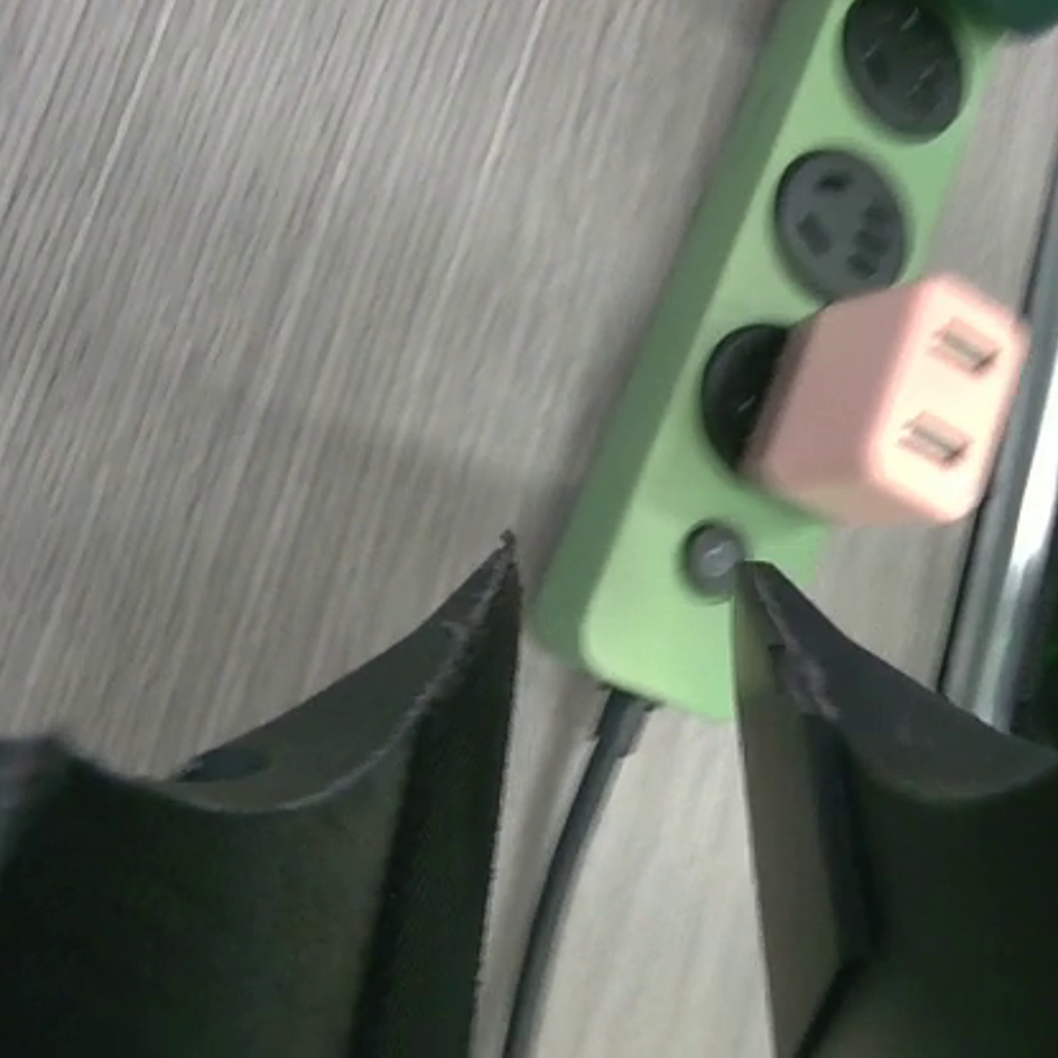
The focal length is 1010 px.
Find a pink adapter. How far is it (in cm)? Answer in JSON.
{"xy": [893, 383], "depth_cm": 16.9}
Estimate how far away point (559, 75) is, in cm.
22.7
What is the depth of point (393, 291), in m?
0.210
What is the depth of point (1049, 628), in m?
0.279
